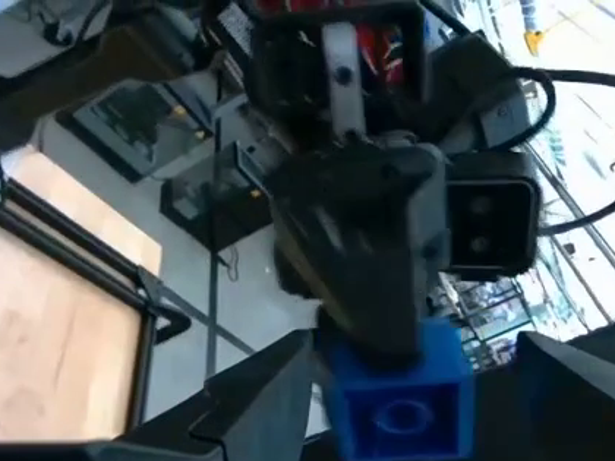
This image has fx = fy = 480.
Cam view up-or-down from the gripper axis for the block at (397, 398): Down.
